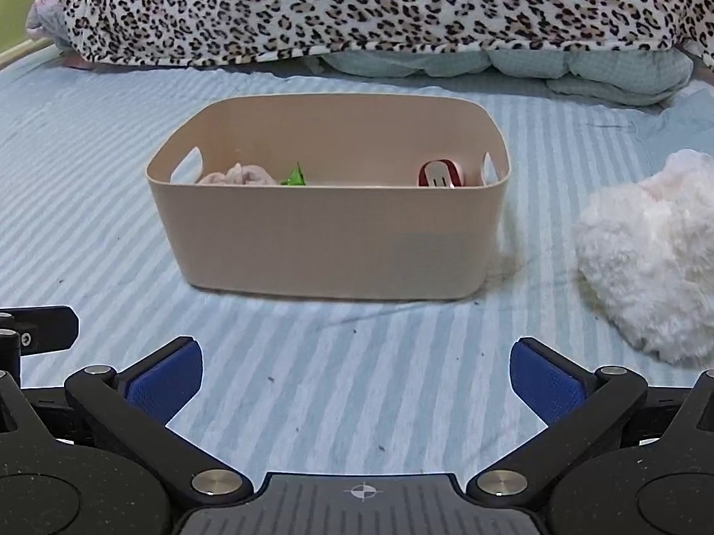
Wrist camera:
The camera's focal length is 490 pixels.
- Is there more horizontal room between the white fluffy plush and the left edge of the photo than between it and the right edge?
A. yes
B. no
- A
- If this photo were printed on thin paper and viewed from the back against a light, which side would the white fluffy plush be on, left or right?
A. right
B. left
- B
